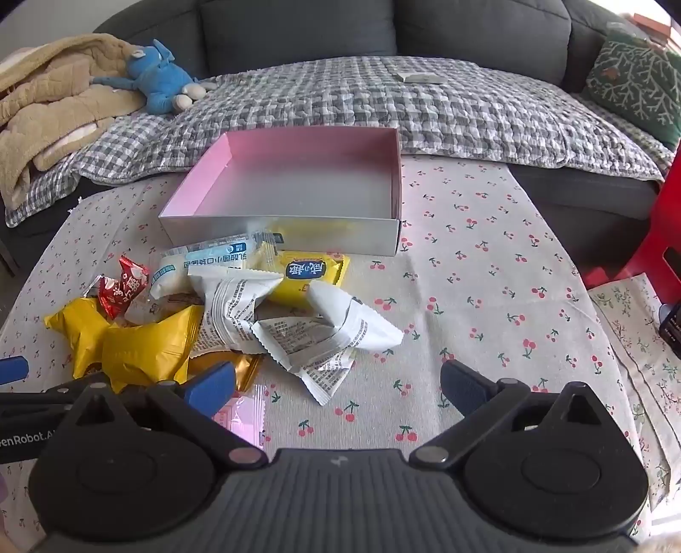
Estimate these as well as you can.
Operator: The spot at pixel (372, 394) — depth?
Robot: 21.7 centimeters
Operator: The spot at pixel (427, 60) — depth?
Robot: 65.3 centimeters
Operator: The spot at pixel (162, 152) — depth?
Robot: 45.0 centimeters
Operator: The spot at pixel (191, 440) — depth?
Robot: 6.2 centimeters
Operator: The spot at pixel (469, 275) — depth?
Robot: 28.2 centimeters
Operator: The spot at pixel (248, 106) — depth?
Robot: 46.6 centimeters
